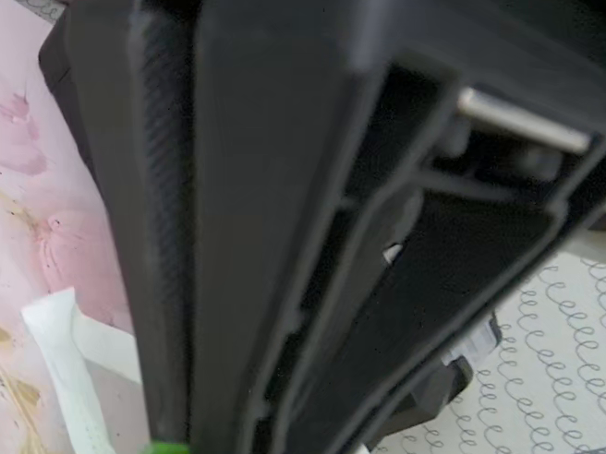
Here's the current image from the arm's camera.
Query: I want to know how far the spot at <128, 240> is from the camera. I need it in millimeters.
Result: 83 mm
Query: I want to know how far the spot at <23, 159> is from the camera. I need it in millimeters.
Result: 471 mm
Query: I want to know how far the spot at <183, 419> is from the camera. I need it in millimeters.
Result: 91 mm
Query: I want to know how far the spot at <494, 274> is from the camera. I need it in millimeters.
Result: 99 mm
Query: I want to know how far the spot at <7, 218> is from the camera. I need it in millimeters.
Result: 431 mm
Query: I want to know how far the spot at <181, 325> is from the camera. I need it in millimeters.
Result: 87 mm
